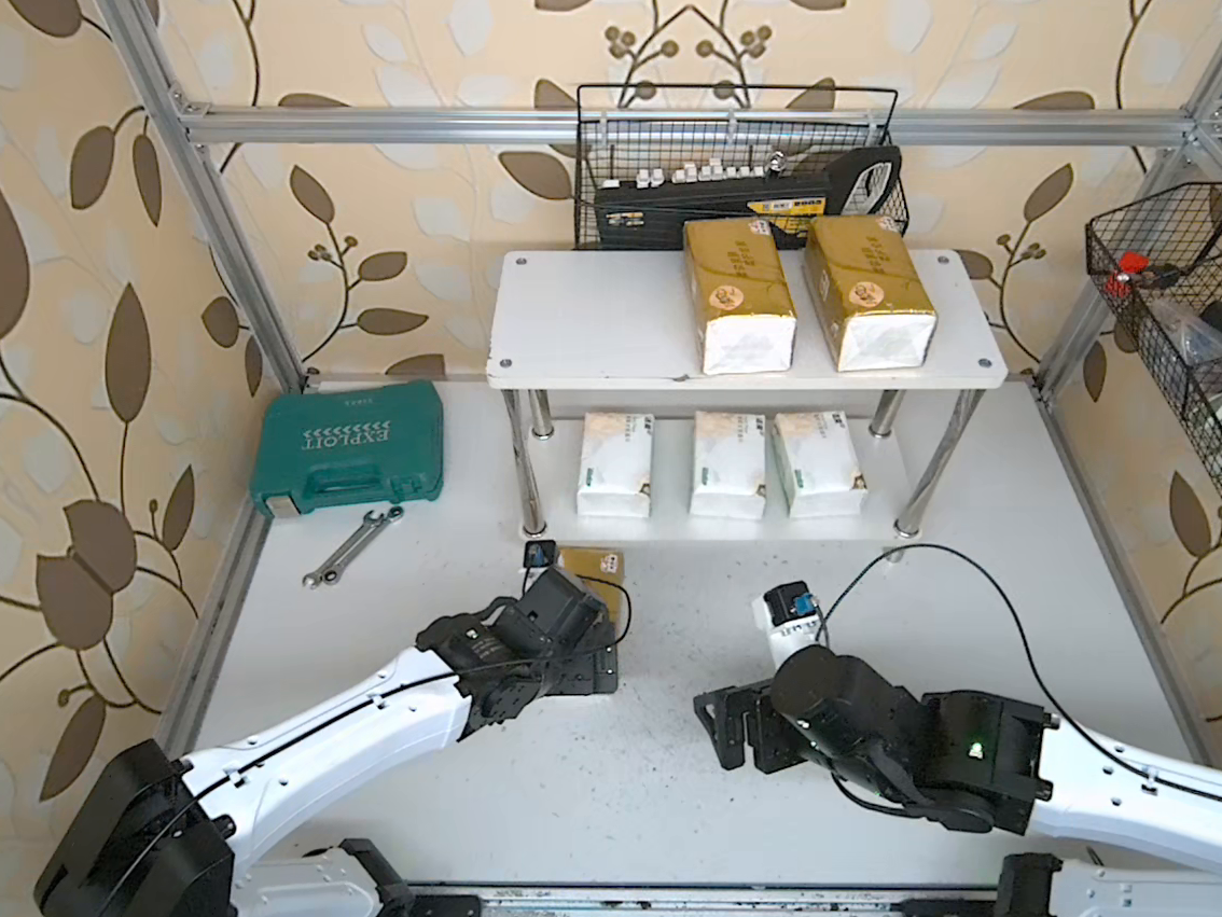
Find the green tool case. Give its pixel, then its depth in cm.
(379, 444), 108.8 cm
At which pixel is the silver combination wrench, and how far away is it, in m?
(327, 574), 1.012 m
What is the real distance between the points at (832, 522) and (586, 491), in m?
0.31
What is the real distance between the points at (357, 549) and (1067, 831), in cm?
83.5
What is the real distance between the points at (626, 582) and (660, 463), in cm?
16.7
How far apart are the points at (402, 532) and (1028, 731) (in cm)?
79.4
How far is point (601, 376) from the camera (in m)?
0.76
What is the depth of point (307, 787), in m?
0.47
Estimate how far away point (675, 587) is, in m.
1.00
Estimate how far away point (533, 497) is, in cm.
92.3
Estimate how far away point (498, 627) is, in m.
0.65
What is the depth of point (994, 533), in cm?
105.0
